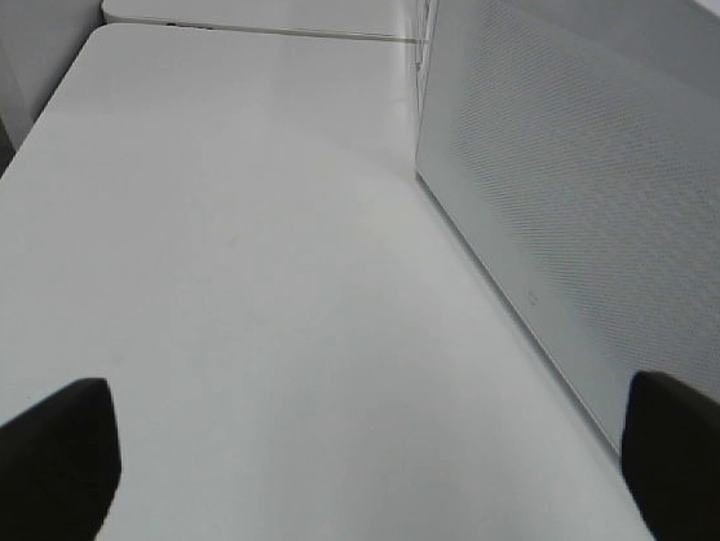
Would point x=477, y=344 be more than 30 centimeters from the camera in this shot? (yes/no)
yes
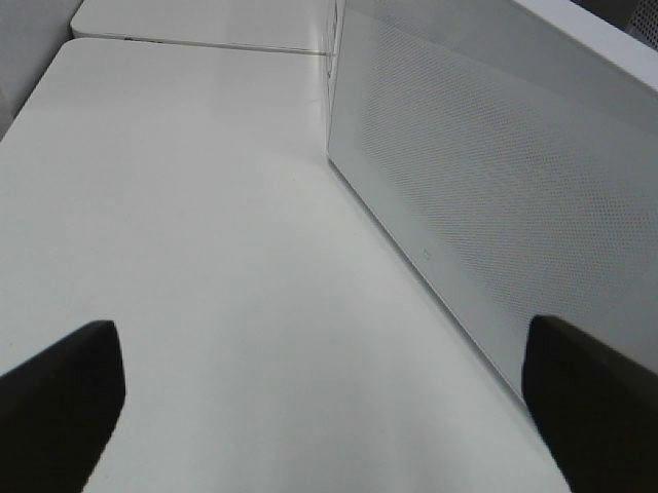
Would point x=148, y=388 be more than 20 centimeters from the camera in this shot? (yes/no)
yes
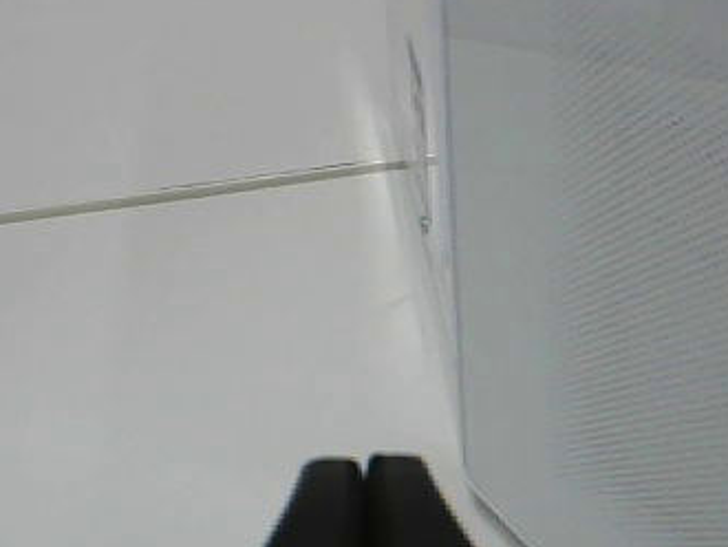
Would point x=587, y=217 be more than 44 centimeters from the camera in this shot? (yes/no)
no
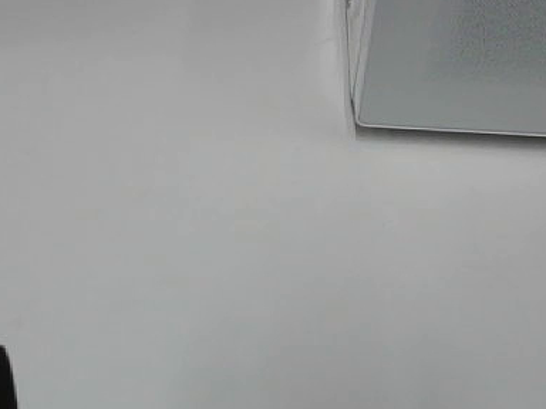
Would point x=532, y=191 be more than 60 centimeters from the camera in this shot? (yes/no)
no
